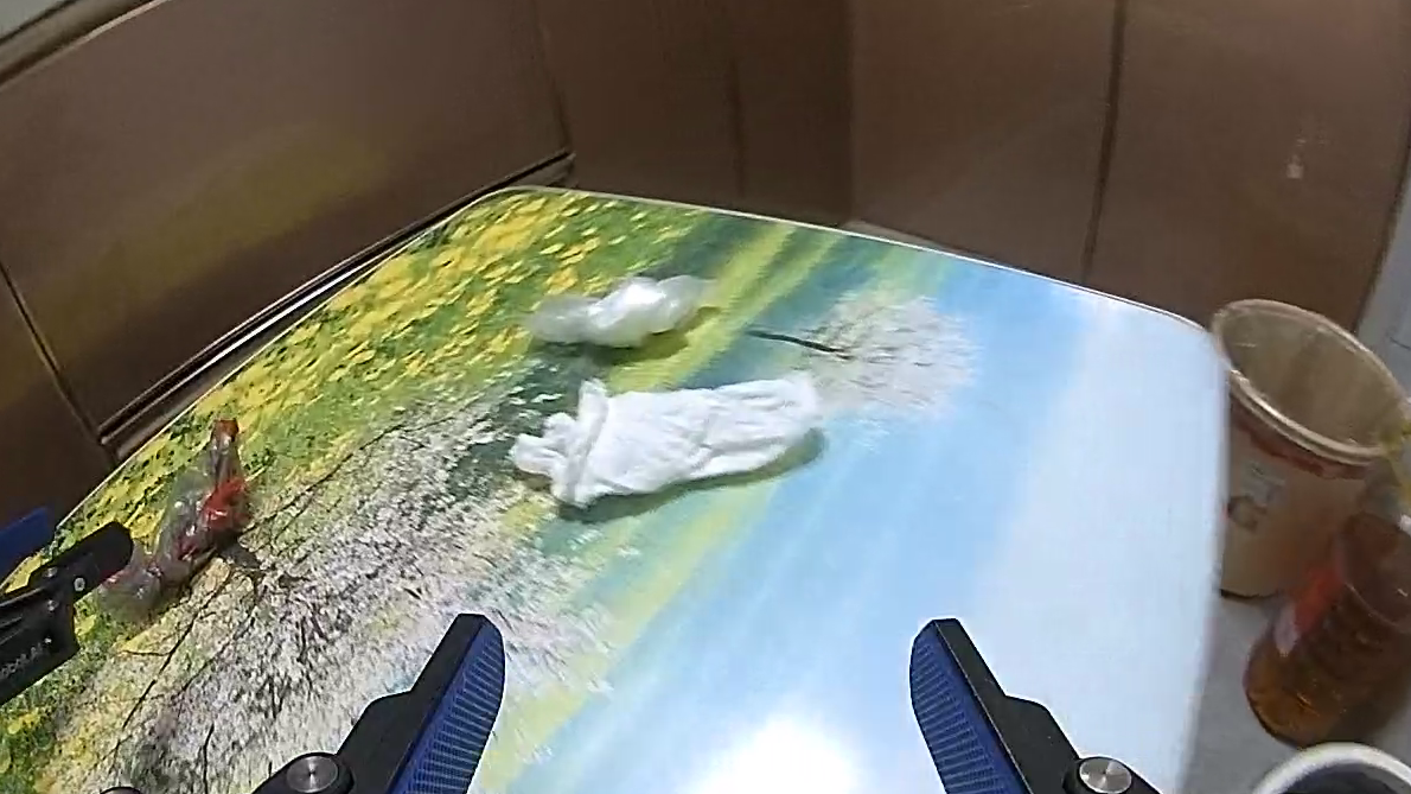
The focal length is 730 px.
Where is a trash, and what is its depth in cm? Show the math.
Position in the image: (646, 307)
Edges: (535, 336), (711, 292)
Apparent size = sqrt((711 - 535)^2 + (336 - 292)^2) = 181 px
Physical size ≈ 10.2 cm
Depth = focal length * physical size / apparent size = 730 * 10.2 / 181 = 41.1 cm
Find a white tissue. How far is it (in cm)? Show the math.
Position in the image: (646, 440)
Edges: (511, 458), (817, 396)
Apparent size = sqrt((817 - 511)^2 + (458 - 396)^2) = 312 px
Physical size ≈ 14.0 cm
Depth = focal length * physical size / apparent size = 730 * 14.0 / 312 = 32.8 cm
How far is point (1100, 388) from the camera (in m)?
0.331
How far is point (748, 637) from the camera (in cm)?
25.5
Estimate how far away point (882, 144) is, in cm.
114.0
